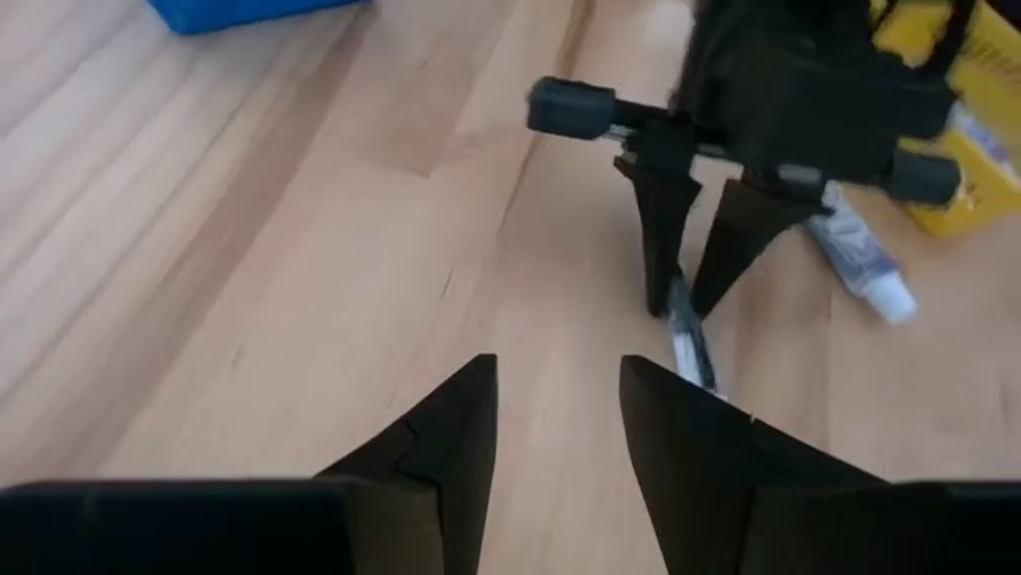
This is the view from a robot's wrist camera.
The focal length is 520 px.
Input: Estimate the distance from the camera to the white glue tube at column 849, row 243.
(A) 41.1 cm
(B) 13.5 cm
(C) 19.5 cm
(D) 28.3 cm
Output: D
